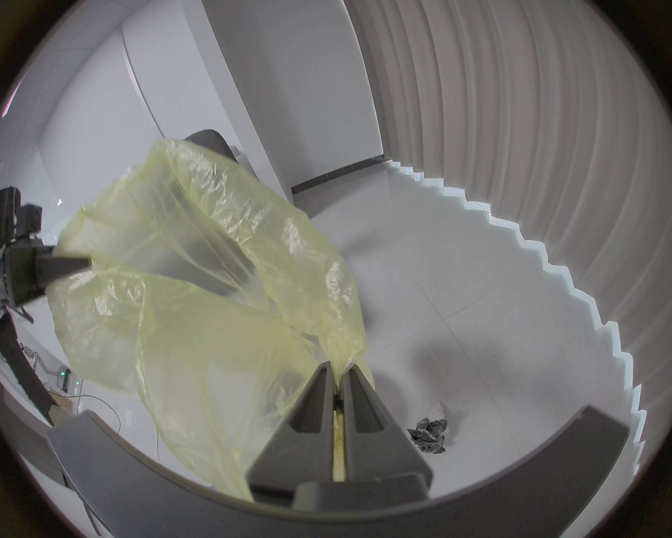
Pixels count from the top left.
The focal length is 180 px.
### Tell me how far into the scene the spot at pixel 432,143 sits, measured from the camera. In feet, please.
~3.4 ft

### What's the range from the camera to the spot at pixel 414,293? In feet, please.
~2.4 ft

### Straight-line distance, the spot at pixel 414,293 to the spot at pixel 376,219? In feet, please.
~2.0 ft

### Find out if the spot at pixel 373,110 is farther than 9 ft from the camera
no

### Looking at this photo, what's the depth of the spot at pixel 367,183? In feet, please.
~5.1 ft

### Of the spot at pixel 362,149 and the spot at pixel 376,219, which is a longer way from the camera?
the spot at pixel 362,149

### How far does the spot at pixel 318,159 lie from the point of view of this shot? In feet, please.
~5.4 ft

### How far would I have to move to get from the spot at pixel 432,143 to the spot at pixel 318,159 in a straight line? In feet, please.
~3.6 ft

